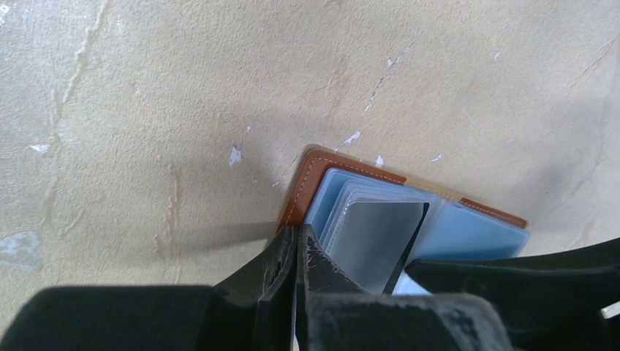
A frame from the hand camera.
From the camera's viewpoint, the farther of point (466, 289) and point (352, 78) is point (466, 289).
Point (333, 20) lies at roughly 12.1 cm from the camera.
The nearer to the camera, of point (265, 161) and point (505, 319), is point (265, 161).
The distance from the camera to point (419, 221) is 17.9 cm.
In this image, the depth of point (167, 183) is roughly 12.3 cm.
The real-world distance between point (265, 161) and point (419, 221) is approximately 9.7 cm.
